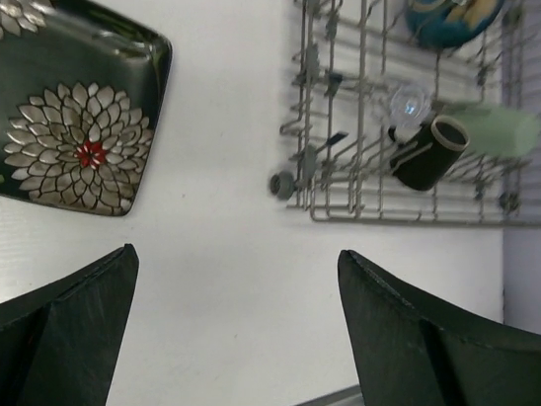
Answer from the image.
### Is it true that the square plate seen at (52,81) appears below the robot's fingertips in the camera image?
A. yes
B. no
B

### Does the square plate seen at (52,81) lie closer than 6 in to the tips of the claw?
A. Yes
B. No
B

